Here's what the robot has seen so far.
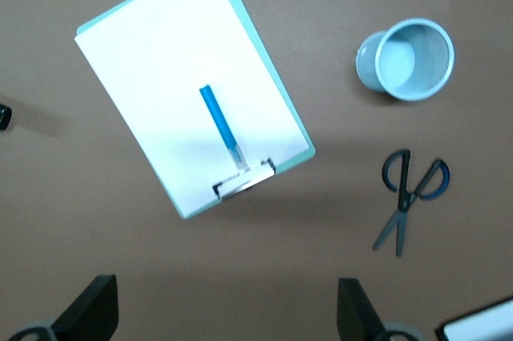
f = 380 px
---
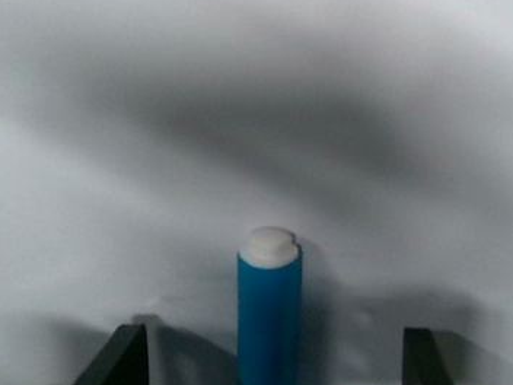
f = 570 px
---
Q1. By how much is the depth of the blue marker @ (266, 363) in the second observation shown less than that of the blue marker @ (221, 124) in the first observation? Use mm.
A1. 378 mm

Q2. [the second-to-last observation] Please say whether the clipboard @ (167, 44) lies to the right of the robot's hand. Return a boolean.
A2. false

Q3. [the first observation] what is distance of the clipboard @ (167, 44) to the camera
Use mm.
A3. 516 mm

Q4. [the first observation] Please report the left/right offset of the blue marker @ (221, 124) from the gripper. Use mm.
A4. left 33 mm

